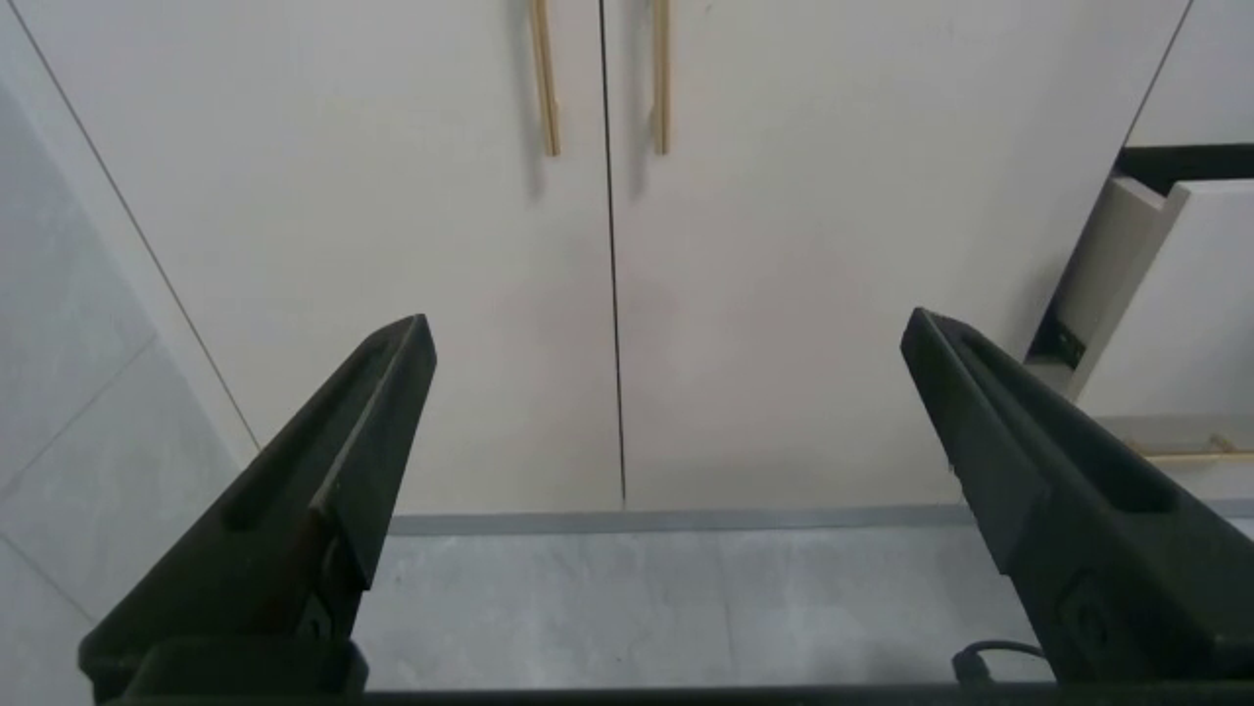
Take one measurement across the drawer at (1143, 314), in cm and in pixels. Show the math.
Real span ≈ 23.2 cm
Edges: (1143, 150), (1143, 416)
Span in the image = 416 − 150 = 266 px
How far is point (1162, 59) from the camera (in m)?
0.447
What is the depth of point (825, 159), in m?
0.496
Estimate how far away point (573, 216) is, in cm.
52.9
